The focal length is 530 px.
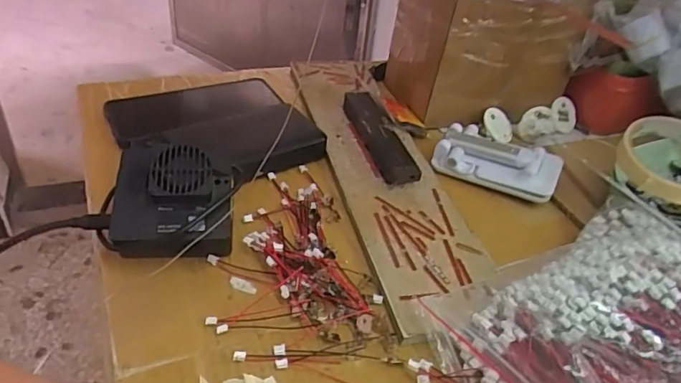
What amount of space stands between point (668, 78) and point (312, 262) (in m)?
0.411

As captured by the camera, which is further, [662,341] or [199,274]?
[199,274]

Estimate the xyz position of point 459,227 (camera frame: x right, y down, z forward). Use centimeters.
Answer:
(9.4, 2.8, 41.9)

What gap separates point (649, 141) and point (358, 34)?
2346mm

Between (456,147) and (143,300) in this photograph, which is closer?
(143,300)

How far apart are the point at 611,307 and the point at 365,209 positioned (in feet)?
0.611

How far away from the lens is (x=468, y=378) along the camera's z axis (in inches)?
12.25

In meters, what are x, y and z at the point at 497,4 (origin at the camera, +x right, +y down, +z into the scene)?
(0.142, -0.169, 0.477)

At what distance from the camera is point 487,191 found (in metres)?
0.478

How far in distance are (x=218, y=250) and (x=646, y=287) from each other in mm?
278

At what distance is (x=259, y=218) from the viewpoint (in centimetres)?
41.1

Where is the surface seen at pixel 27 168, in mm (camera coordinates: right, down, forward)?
(-1032, -77, 1736)

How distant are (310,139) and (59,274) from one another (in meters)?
1.121

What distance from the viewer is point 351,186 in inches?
17.43

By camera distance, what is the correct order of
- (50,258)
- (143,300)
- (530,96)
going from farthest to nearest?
(50,258)
(530,96)
(143,300)

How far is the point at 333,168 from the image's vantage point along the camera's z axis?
1.526ft

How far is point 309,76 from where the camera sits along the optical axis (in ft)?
1.992

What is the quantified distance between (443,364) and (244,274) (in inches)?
5.73

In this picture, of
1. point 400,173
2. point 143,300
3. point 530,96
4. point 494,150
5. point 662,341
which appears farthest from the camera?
point 530,96

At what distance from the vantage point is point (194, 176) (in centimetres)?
36.0

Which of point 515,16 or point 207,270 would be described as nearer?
point 207,270

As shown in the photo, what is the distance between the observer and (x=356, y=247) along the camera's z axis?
0.397m

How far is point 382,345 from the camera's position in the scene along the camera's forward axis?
33.0cm
